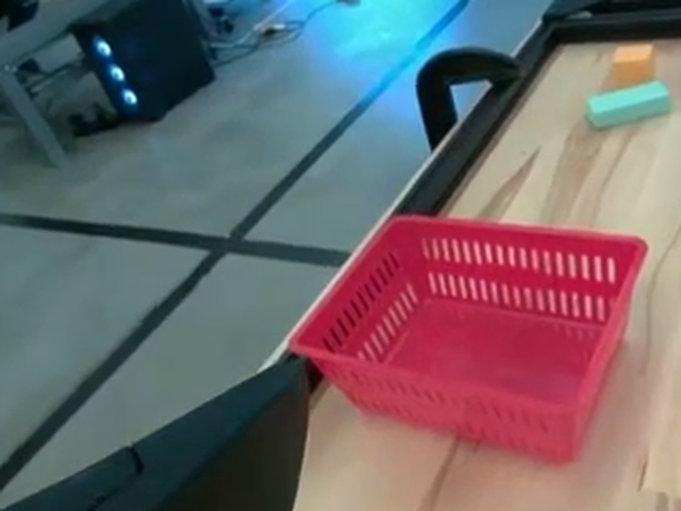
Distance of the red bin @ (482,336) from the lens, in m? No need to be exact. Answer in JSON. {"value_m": 0.4}
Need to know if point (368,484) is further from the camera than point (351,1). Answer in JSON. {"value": false}
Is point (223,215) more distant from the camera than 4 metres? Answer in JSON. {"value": false}
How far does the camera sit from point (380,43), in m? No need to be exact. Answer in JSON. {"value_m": 3.3}
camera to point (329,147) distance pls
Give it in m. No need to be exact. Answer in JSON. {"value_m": 2.6}
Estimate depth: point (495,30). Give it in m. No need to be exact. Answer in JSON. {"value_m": 2.9}
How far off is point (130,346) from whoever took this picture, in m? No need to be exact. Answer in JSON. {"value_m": 2.0}
